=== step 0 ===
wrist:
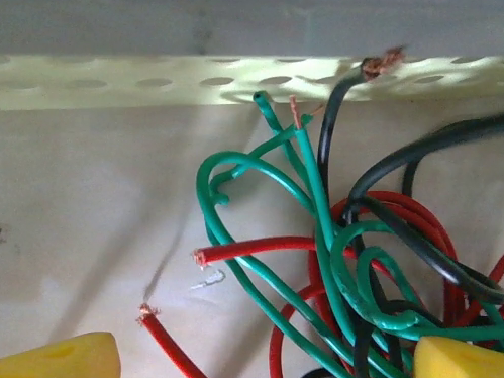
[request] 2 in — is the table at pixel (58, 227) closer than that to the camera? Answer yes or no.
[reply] no
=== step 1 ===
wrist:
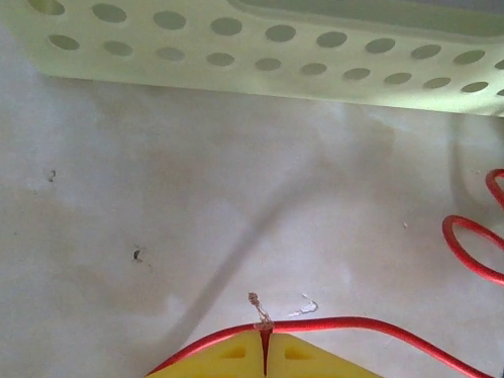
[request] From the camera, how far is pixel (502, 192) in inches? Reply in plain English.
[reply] Close to 6.0 in.
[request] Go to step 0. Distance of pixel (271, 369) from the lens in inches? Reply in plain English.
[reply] 4.2 in, roughly.
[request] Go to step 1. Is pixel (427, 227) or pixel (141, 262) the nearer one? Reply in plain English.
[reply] I'd say pixel (141, 262).
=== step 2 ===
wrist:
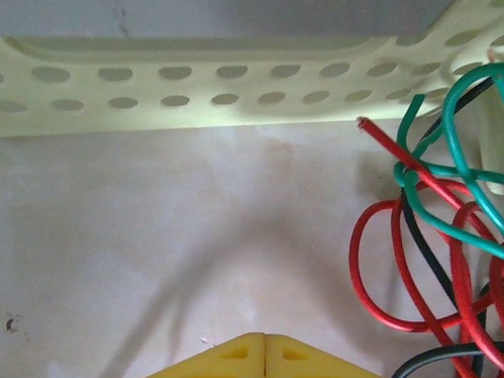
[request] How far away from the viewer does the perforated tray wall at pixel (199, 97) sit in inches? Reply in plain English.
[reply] 4.6 in from the camera.
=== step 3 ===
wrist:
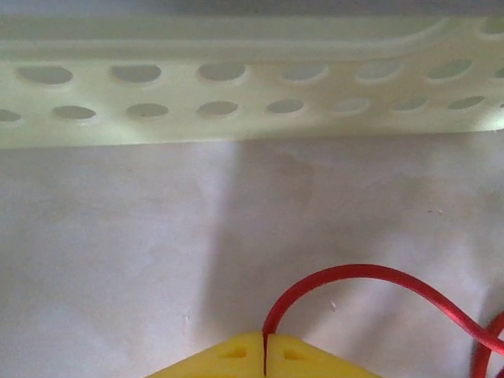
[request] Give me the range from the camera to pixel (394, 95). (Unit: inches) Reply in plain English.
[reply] Roughly 3.4 in.
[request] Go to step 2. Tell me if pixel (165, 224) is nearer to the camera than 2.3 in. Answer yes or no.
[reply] no
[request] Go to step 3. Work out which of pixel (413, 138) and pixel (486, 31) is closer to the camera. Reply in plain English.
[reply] That's pixel (486, 31).
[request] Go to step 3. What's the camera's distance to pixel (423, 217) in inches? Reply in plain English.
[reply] It's roughly 4.3 in from the lens.
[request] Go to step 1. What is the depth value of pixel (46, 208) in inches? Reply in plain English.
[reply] I'd say 4.8 in.
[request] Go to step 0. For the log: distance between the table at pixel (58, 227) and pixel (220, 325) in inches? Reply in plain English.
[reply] Looks like 2.0 in.
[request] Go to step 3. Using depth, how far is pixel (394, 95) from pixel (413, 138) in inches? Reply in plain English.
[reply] My estimate is 1.4 in.
